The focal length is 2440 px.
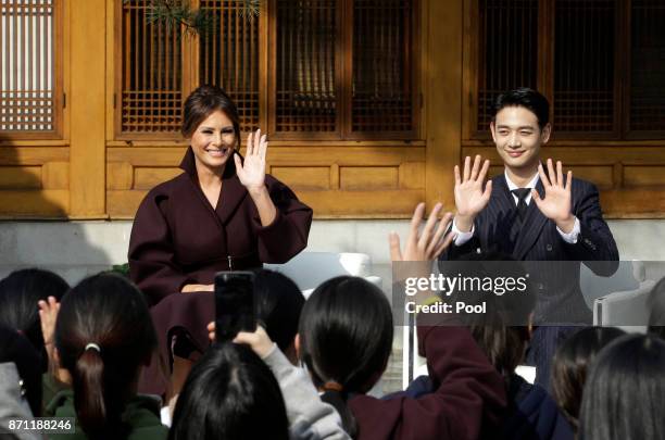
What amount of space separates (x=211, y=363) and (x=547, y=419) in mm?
1677

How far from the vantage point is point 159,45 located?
1806 centimetres

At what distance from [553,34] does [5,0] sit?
4.05 metres

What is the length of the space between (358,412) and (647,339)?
0.98 m

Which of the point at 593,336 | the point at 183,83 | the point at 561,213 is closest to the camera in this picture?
the point at 593,336

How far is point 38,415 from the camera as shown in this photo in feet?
19.3

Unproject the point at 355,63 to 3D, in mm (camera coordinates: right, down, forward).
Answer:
(174, -1167, 18198)

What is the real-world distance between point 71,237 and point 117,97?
109cm

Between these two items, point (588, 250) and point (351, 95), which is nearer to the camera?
point (588, 250)

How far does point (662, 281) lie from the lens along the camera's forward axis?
736cm

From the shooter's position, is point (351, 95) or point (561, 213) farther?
point (351, 95)

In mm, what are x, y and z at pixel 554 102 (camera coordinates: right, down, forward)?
(1656, -875, 18183)

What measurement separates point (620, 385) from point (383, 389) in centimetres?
842

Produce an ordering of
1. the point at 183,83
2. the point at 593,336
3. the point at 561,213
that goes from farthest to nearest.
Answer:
the point at 183,83
the point at 561,213
the point at 593,336

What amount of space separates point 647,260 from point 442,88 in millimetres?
1963

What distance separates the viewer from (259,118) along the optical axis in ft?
59.0

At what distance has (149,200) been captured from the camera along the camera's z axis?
10313 mm

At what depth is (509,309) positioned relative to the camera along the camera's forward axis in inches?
275

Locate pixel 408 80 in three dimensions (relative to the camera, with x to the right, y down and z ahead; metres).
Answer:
(0.56, -1.04, 18.16)

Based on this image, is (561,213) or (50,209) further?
(50,209)

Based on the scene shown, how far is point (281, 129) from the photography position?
18085 millimetres

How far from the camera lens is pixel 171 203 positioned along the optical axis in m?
10.3

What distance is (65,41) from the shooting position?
17.9m
